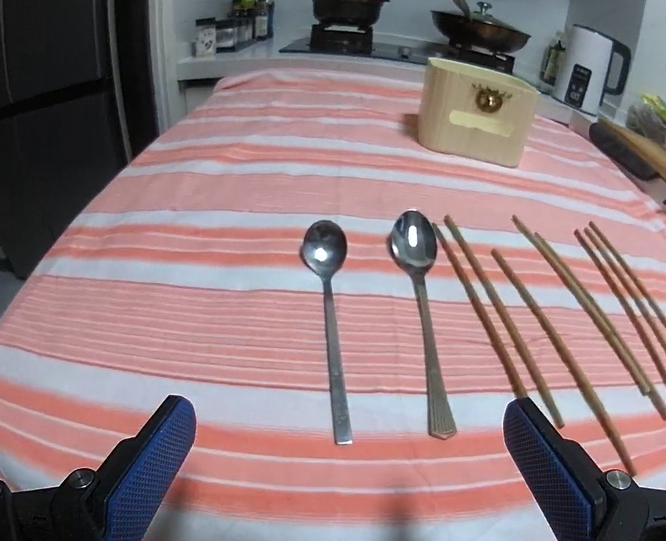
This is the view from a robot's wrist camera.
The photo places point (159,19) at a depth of 64.5 centimeters.
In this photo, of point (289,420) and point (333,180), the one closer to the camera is point (289,420).
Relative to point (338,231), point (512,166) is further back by 20.2 centimeters.
